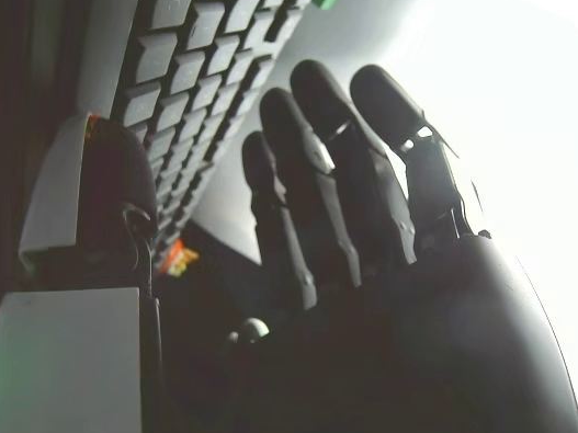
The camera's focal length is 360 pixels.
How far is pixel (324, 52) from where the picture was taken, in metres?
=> 0.384 m
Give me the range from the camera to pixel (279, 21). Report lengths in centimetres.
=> 17.8 cm
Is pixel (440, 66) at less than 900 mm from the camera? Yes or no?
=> yes
